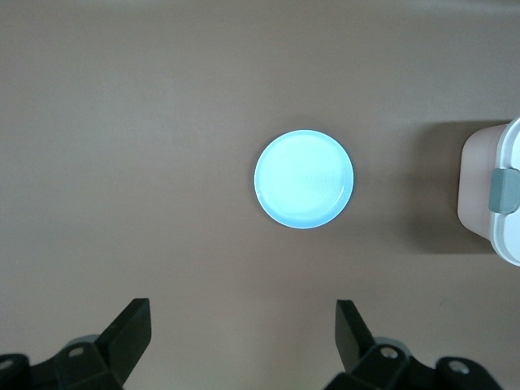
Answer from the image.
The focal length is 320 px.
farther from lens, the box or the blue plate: the blue plate
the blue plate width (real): 18.8 cm
